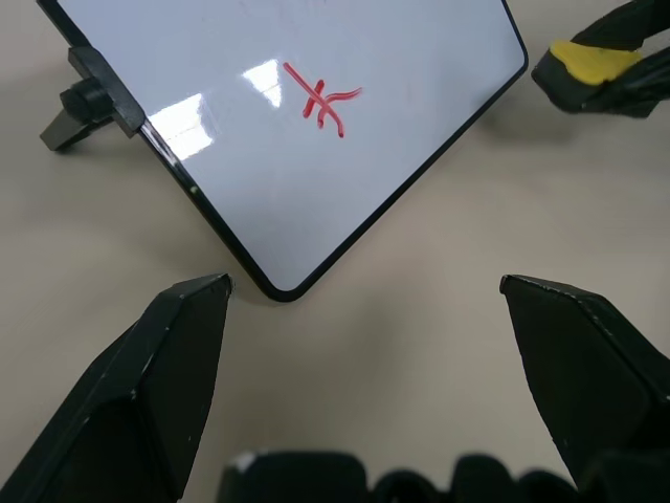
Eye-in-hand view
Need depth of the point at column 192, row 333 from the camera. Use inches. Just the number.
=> 3.0
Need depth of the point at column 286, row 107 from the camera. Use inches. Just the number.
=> 7.6
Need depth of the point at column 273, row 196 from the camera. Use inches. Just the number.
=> 7.4
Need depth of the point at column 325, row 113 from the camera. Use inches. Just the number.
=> 8.1
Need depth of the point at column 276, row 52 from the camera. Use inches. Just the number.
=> 7.6
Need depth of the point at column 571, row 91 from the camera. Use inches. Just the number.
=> 7.9
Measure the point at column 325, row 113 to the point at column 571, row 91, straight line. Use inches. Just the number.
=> 4.8
